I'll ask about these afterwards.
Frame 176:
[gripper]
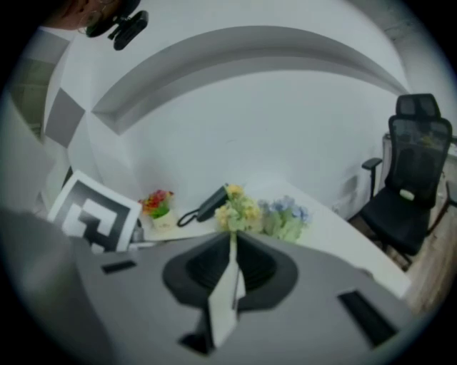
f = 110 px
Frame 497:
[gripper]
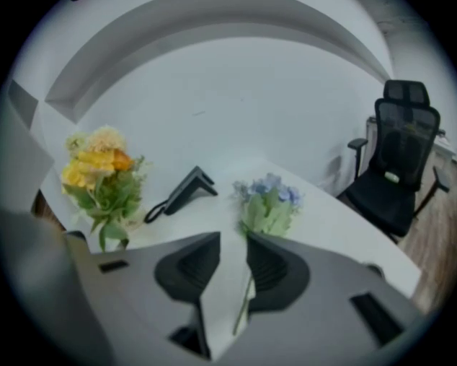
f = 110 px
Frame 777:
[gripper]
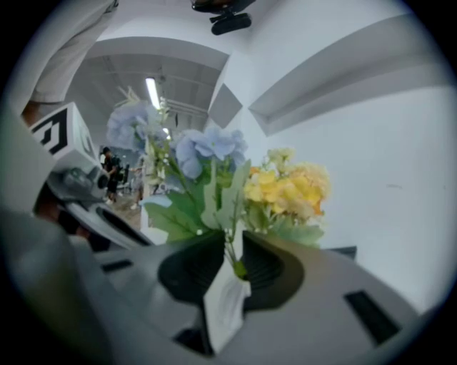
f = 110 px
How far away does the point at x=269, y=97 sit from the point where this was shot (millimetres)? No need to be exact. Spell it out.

four hundred seventy-eight millimetres

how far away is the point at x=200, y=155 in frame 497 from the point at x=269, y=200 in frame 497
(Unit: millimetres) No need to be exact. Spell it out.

three hundred thirty-one millimetres

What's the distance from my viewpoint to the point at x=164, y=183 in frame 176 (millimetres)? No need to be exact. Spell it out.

five hundred sixteen millimetres

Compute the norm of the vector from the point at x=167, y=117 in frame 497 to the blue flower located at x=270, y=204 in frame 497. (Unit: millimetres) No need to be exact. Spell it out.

four hundred thirty-one millimetres

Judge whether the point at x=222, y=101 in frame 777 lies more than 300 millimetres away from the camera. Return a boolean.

true

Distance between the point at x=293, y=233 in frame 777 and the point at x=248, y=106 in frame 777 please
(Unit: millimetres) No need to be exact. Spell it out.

six hundred ninety-two millimetres

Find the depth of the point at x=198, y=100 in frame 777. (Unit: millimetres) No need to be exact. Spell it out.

two thousand three hundred sixty-two millimetres

